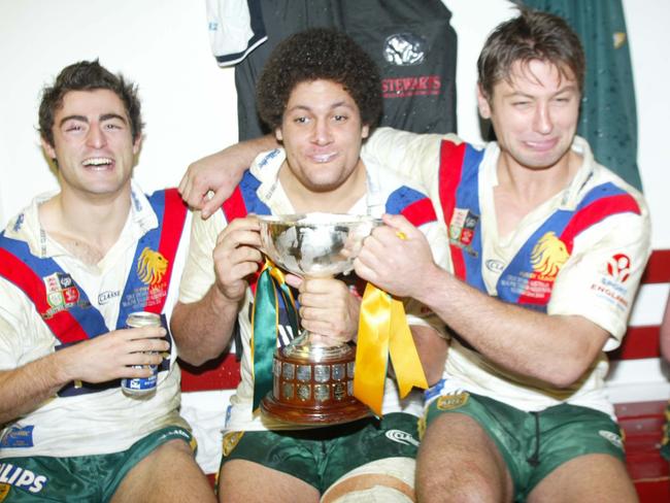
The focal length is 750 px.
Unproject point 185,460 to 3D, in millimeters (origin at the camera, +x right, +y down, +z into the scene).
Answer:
(-475, 662, 2377)

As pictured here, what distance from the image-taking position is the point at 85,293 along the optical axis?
2.52 meters

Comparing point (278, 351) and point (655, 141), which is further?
point (655, 141)

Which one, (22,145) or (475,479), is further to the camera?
(22,145)

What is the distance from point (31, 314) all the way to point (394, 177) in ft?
4.17

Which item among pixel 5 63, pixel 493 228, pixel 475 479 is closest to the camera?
pixel 475 479

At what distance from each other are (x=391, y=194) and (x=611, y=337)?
0.83 metres

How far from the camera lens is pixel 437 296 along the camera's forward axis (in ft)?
6.80

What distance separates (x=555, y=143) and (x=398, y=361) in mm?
841

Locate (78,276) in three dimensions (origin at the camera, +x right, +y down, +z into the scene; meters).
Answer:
(-0.86, 0.08, 2.51)

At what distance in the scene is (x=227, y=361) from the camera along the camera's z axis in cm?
324

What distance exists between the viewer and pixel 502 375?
2.45m

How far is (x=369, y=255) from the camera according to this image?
2.00 meters

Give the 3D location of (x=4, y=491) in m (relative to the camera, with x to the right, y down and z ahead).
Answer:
(-1.00, 0.73, 2.27)

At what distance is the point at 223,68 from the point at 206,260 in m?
1.06

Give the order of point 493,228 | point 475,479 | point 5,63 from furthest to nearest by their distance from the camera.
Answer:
1. point 5,63
2. point 493,228
3. point 475,479

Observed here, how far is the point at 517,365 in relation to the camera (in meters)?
2.15

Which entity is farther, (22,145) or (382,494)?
(22,145)

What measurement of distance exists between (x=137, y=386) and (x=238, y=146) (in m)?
0.92

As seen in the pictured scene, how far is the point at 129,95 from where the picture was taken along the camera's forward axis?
279 cm

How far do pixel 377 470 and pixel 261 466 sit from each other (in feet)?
1.16

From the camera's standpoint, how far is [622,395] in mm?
3414

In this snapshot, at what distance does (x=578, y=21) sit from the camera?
3035 mm
